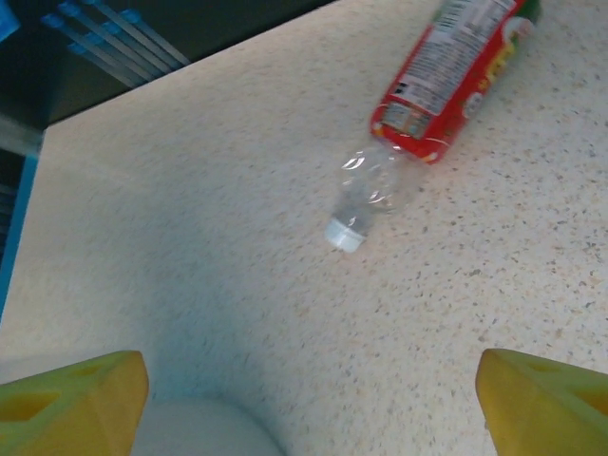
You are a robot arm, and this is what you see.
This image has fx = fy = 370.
Q: What's the distance to pixel <68, 185> from the camera position?
A: 58.3 cm
Q: What's the z-distance of pixel <95, 194> from the camera?
A: 53.6 cm
Q: i need the depth for pixel <67, 222>
A: 55.8 cm
Q: Tell me which of pixel <434, 222> and pixel <347, 161> is more distant from the lens.
A: Pixel <347, 161>
Q: Straight-line distance, pixel <68, 185> to pixel <347, 161>?
A: 48.3 cm
Q: How much distance separates the camera from pixel <571, 104>?
A: 24.9 cm
Q: i need the depth for pixel <400, 38>
A: 33.0 cm
